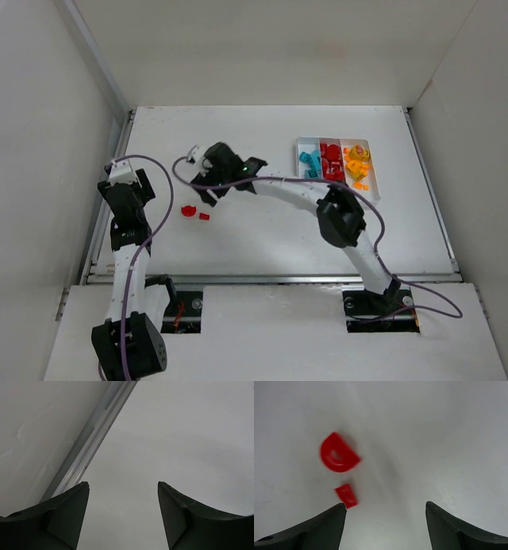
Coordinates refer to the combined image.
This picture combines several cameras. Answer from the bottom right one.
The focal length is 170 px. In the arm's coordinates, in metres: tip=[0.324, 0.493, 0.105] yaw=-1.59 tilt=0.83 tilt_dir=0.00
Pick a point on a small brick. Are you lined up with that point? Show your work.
Small brick: at (346, 496)
Going straight down, the gripper lands at: (389, 495)
Gap right in the image ≈ -0.056 m
Gap up in the image ≈ 0.001 m
Image right, in the arm's axes = (cos(yaw), sin(yaw)) = (cos(-1.59), sin(-1.59)) = (-0.019, -1.000)
Image up, in the arm's axes = (-sin(yaw), cos(yaw)) = (1.000, -0.019)
Move = gap right * image right + gap up * image up = -0.056 * (-0.019, -1.000) + 0.001 * (1.000, -0.019) = (0.002, 0.056) m
Goal = tip + move = (0.324, 0.493) + (0.002, 0.056) = (0.326, 0.549) m
Distance to move = sqrt(0.002^2 + 0.056^2) = 0.056 m
Lined up (within 0.02 m)? 0.056 >= 0.02, so no
